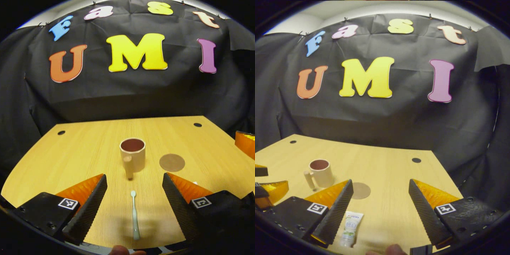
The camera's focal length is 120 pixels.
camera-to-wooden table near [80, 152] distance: 39.0 cm
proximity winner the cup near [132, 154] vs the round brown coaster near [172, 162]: the cup
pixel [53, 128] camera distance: 61.7 cm
